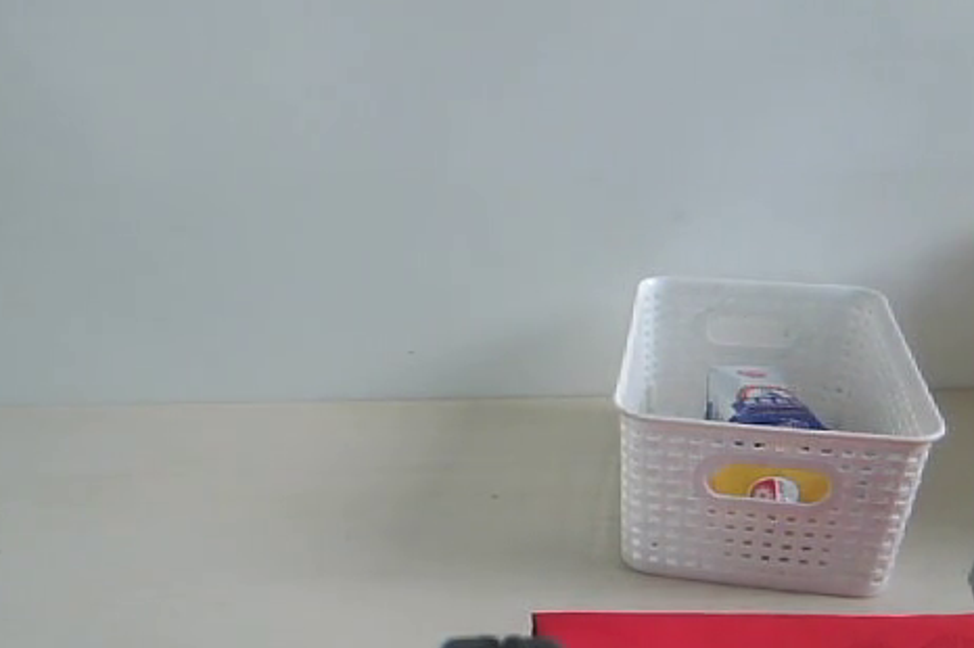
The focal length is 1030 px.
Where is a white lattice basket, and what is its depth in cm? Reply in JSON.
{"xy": [835, 339], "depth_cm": 65.1}
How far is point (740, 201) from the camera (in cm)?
65.5
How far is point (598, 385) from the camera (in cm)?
71.2
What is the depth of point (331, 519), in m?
0.57
